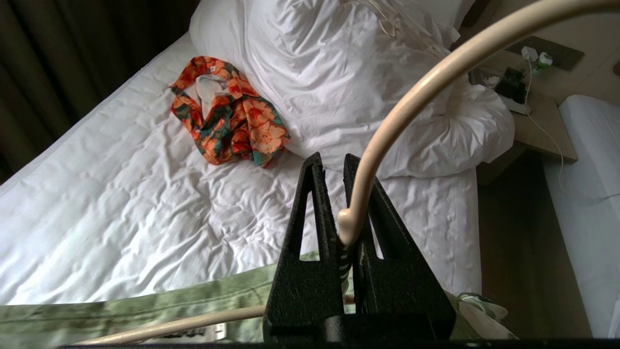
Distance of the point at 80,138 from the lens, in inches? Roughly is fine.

roughly 32 inches

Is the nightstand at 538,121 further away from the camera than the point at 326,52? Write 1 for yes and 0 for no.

1

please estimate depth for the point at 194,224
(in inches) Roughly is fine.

roughly 29 inches

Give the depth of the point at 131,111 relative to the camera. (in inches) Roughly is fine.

roughly 36 inches

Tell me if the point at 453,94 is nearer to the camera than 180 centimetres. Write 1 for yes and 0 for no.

1

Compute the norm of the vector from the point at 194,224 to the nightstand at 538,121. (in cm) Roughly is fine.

roughly 153 centimetres

